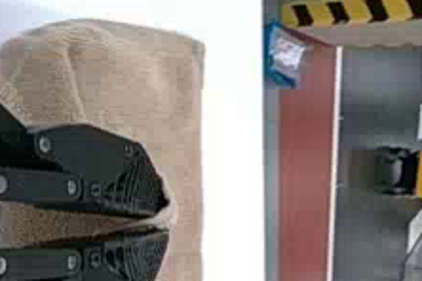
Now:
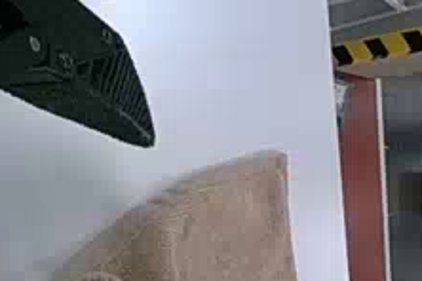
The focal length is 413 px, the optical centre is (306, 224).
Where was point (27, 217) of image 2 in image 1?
out of view
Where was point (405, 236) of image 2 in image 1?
[352, 209]
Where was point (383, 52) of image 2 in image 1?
[345, 17]
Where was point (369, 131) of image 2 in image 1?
[325, 100]
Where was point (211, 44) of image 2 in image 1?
out of view
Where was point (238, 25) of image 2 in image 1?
out of view
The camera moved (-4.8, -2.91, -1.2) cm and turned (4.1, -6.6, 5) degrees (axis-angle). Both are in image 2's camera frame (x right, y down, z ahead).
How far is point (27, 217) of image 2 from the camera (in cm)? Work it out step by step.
Match in image 1: out of view, so can't triangulate
Depth by eye: about 22.5 cm
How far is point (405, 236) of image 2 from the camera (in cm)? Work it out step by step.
Match in image 1: (352, 209)
Lens distortion: small
With the camera's turn undone = (352, 209) rotated by (-4.1, 6.6, -5) degrees = (401, 232)
Parallax in x = 401 - 405 = -4 px, too small to triangulate
Depth by eye: about 360.9 cm
